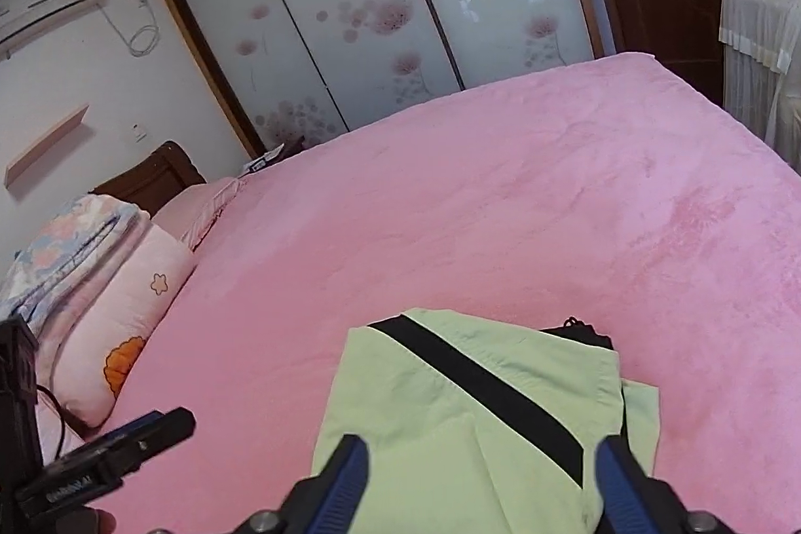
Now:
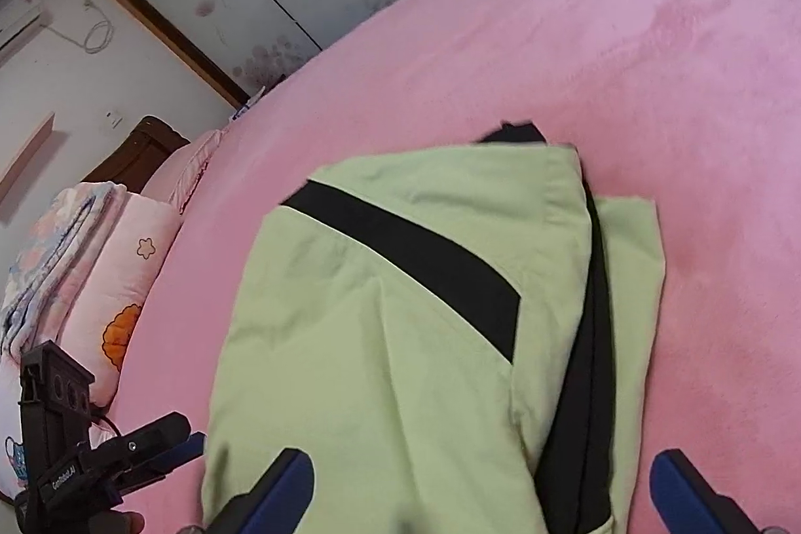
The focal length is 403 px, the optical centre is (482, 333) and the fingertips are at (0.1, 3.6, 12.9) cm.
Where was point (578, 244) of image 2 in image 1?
[616, 419]
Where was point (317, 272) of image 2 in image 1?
[417, 399]
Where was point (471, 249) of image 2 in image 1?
[549, 412]
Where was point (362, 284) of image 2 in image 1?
[457, 416]
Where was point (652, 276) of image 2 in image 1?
[652, 438]
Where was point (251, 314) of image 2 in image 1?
[351, 418]
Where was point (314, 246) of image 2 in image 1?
[414, 377]
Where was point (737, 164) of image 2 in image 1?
[715, 369]
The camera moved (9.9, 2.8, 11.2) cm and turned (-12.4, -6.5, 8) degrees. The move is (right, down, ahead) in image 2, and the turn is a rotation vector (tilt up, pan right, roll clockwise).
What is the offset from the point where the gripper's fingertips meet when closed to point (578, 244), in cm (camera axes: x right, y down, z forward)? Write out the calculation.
Same point in image 1: (616, 419)
Lens distortion: too large to triangulate
Depth ≈ 18.6 cm
Right of the camera ≈ 4.6 cm
Down from the camera ≈ -4.3 cm
From the fingertips = (right, down, depth) - fingertips = (4.6, -4.3, 18.6) - (0.1, 3.6, 12.9) = (4.5, -7.9, 5.7) cm
Would closing now pinch that exact spot? no
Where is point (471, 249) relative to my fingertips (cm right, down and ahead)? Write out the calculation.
Same point in image 1: (549, 412)
Lens distortion: small
Corrected for the turn = (549, 412) rotated by (12.4, 6.5, -8) degrees = (600, 312)
Parallax in x = 600 - 471 = 129 px
Pixels from centre = 600 - 482 = 118 px
Depth = (focal length · move right - pixels from centre · move ahead) / parallax = (403 · 9.9 - 118 · 11.2) / 129 = (3989.7 - 1321.6) / 129 = 2668.1 / 129 = 20.7 cm
Right of the camera = (x - centre x) · depth / focal length = (471 - 482) · 20.7 / 403 = -0.6 cm
Down from the camera = (y - centre y) · depth / focal length = (249 - 333) · 20.7 / 403 = -4.3 cm
From the fingertips = (right, down, depth) - fingertips = (-0.6, -4.3, 20.7) - (0.1, 3.6, 12.9) = (-0.7, -7.9, 7.8) cm
Would closing now pinch that exact spot? no
